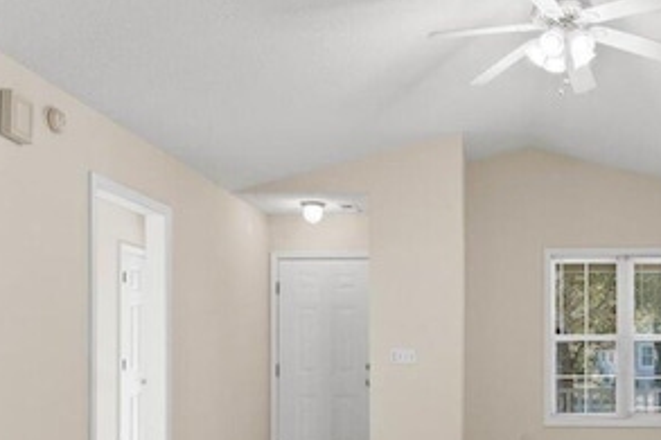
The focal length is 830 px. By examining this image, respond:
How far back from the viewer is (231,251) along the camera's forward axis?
21.6ft

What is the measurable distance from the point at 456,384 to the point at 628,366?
1871mm

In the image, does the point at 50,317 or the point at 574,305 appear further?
the point at 574,305

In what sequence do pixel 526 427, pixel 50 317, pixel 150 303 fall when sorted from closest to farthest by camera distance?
pixel 50 317, pixel 150 303, pixel 526 427

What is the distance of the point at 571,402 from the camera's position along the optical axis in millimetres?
6842

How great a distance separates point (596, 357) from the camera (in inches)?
270

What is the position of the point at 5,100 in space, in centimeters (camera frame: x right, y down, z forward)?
(-131, -47, 379)

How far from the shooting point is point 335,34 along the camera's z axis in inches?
161

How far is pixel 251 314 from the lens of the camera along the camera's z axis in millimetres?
6958

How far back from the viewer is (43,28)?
3645mm

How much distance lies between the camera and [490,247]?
23.2ft

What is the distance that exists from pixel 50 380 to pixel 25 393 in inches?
8.1

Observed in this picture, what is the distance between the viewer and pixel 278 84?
4.66 metres

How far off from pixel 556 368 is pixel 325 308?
6.88 feet

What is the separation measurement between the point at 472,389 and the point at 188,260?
2.73m

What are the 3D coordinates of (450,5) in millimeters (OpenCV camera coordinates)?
(553, -961, 3839)

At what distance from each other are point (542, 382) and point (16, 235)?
4.50 metres

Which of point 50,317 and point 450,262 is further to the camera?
point 450,262

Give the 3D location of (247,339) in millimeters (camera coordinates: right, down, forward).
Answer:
(-656, 979, 6832)

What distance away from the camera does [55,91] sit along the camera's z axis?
4.23m

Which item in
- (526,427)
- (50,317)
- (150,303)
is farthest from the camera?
(526,427)

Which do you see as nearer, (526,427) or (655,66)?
(655,66)

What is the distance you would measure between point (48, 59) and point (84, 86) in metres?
0.34
